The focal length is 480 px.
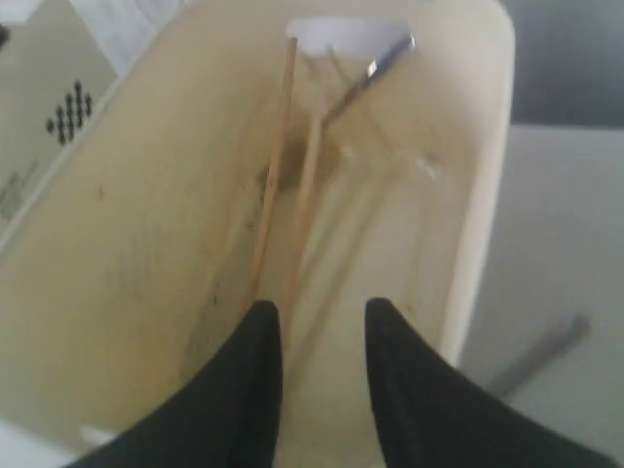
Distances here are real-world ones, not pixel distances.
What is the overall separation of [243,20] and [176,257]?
0.149 meters

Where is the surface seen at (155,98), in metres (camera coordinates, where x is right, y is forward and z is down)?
(-0.087, 0.269, -0.064)

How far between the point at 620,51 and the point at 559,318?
19.4cm

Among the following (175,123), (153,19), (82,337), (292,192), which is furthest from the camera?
(153,19)

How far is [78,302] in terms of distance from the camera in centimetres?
23.2

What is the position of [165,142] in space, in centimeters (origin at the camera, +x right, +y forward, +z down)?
(-8.5, 28.1, -4.2)

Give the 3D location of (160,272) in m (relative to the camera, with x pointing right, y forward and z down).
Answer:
(-0.088, 0.282, 0.034)

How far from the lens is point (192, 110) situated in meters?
0.297

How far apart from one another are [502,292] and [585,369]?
5.5 cm

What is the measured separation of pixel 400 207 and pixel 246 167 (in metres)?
0.112

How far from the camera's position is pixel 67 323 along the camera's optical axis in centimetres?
22.6

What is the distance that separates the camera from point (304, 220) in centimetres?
33.4

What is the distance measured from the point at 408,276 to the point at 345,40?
14.8 centimetres

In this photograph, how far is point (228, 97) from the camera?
0.318 m

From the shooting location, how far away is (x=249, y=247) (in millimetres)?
327

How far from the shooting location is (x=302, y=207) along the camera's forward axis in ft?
1.114

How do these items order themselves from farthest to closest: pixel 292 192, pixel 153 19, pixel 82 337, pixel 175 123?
pixel 153 19, pixel 292 192, pixel 175 123, pixel 82 337

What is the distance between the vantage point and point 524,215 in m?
0.299

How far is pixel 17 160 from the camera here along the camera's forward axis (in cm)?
31.3

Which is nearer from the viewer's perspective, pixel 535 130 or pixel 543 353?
pixel 543 353

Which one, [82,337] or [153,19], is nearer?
[82,337]

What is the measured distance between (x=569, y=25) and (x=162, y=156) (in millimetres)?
279
